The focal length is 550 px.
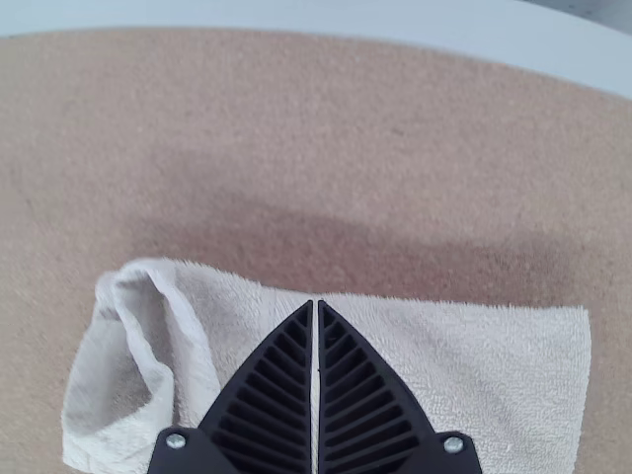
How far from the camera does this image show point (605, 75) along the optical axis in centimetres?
26.9

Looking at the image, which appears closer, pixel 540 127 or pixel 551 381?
pixel 551 381

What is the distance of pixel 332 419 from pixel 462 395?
13.0 cm

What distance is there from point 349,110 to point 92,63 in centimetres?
14.7

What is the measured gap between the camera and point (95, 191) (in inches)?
9.88

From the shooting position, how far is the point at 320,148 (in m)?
0.26

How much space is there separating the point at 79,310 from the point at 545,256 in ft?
0.76

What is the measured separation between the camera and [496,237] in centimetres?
24.9

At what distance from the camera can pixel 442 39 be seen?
0.27 m

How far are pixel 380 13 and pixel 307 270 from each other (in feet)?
0.48

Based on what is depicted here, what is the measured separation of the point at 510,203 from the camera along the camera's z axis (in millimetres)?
252

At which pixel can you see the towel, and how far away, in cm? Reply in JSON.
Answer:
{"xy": [444, 346], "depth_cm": 23.0}

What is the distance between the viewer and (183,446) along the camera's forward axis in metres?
0.10

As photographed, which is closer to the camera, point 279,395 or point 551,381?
point 279,395

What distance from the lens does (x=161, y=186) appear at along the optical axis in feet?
0.83

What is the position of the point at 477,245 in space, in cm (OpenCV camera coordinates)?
(7.3, -0.2, 24.9)

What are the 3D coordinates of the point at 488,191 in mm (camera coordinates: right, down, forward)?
(80, -28, 253)

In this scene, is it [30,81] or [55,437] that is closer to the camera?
[55,437]
